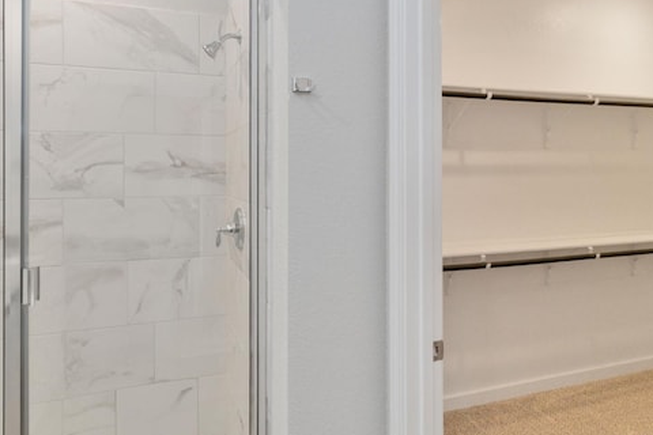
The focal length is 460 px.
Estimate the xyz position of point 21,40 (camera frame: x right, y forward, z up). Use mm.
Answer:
(-825, 1169, 479)

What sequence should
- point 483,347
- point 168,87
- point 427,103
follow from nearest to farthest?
point 427,103, point 168,87, point 483,347

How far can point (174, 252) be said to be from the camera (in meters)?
1.46

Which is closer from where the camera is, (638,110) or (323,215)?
(323,215)

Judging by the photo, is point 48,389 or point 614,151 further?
point 614,151

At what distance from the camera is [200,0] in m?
1.40

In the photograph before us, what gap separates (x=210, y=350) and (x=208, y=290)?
0.65 feet

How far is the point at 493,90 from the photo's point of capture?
2294mm

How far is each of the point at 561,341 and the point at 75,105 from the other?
280cm

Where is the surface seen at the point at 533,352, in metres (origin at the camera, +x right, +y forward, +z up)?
(1.16, 2.77, -0.76)

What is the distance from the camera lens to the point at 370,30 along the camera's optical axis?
1.21 metres

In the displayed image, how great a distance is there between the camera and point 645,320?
10.3 ft

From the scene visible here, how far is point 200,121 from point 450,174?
148cm

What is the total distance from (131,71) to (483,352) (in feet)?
7.36

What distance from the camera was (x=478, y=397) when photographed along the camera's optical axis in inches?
103

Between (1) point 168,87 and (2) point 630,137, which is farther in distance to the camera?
(2) point 630,137

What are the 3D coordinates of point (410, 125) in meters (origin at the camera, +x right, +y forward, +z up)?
(0.21, 1.18, 0.23)

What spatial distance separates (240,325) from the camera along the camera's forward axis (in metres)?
1.46

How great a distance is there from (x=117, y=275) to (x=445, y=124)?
5.79 ft

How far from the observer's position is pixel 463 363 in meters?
2.57

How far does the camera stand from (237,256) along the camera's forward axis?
143 centimetres

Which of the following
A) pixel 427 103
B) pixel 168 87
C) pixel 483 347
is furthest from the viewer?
pixel 483 347

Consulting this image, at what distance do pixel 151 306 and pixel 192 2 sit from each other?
3.21 ft
